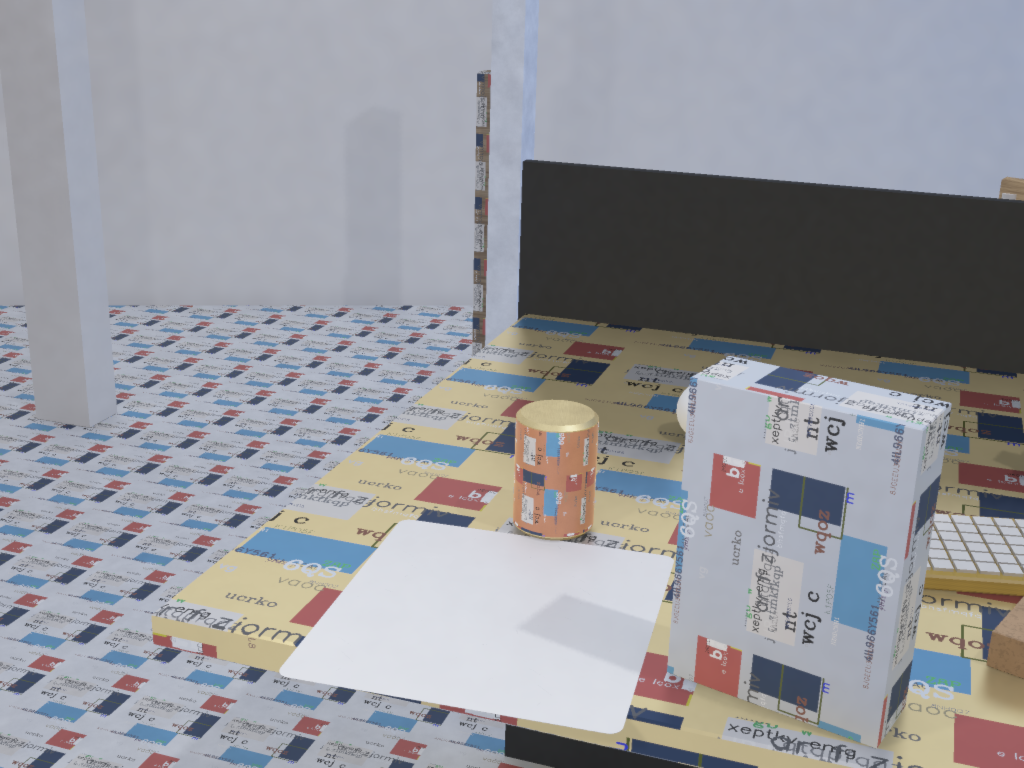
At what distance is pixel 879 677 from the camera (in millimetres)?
826

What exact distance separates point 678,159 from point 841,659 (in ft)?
12.599

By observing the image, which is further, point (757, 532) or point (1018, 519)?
point (1018, 519)

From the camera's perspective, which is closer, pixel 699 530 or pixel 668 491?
pixel 699 530

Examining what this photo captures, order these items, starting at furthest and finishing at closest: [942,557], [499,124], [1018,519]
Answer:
[499,124], [1018,519], [942,557]

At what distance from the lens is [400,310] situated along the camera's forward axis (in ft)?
14.922

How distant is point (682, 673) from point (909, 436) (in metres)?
0.259

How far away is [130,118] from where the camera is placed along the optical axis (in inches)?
169.16

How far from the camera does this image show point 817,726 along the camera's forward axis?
0.863 metres

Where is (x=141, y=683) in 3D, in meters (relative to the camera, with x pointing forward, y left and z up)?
(2.238, 0.660, -0.534)

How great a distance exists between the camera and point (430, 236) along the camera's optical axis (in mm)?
4534

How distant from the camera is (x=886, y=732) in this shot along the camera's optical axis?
0.855m

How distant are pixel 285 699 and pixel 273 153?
260.3 centimetres

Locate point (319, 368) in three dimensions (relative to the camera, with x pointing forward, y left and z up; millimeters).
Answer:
(3908, 599, 48)

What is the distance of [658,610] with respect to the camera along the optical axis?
101.0 cm

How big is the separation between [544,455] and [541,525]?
0.221 ft

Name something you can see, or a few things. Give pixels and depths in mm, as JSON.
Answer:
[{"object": "can", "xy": [555, 469], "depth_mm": 1096}]

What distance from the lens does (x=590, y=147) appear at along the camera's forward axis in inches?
176.50
